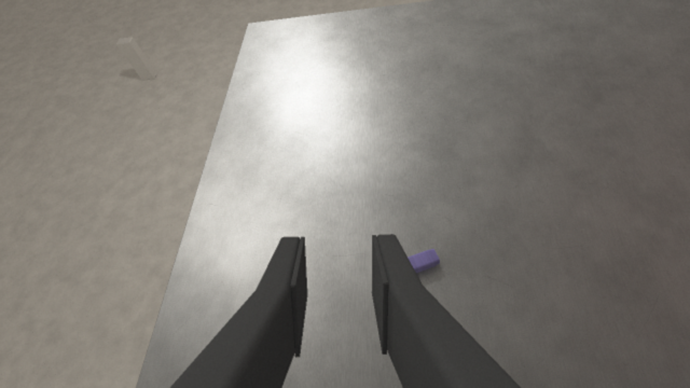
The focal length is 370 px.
- the surface at column 339, row 155 z distance from camera: 18.8 inches
- the plug seen at column 424, row 260 range from camera: 14.6 inches
- range to the surface at column 238, row 94: 22.7 inches
- nearest to cam (the surface at column 181, row 57|the surface at column 74, row 204): The surface at column 74, row 204
- depth order the surface at column 307, row 1 vs the surface at column 387, row 126 - farther: The surface at column 307, row 1
